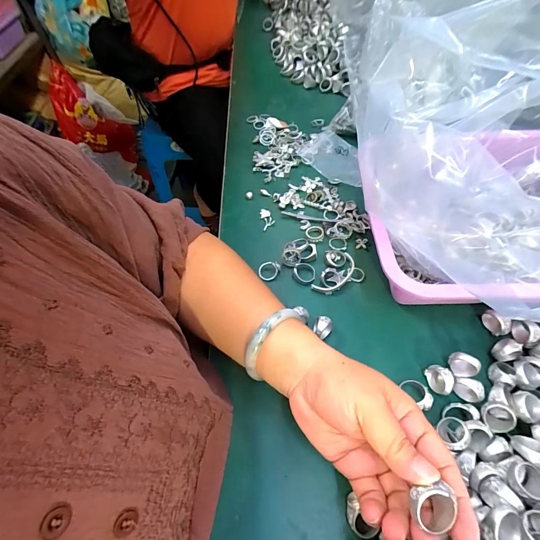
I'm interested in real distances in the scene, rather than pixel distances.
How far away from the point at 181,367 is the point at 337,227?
26.3 centimetres

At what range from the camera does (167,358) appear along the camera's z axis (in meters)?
0.220

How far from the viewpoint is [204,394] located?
23.3cm

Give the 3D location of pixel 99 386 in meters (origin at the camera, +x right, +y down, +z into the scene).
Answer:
(-0.096, 0.066, 0.174)

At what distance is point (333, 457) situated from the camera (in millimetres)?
220

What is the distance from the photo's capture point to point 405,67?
10.22 inches

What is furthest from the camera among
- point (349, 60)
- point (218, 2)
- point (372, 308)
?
point (218, 2)

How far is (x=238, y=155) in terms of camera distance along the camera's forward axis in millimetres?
490

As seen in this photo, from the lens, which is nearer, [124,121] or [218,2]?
[218,2]

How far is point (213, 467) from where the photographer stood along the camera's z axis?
26.0 centimetres

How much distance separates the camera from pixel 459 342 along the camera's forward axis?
0.320 meters

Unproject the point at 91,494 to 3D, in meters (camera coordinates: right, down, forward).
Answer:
(-0.094, 0.118, 0.162)

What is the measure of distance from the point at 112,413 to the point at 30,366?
50 millimetres

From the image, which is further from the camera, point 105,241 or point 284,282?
point 284,282

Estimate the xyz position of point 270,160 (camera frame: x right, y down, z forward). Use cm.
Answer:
(0.0, -16.5, 46.6)

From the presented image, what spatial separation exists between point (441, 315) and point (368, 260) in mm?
98

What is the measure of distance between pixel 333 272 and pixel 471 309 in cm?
15.0

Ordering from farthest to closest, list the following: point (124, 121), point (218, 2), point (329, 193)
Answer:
1. point (124, 121)
2. point (218, 2)
3. point (329, 193)

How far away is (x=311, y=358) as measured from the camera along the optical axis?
229 mm

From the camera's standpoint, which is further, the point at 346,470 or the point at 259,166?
the point at 259,166

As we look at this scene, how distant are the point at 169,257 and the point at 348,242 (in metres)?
0.224

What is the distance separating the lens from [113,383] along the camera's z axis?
7.08 inches

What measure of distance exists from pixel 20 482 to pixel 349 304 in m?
0.294
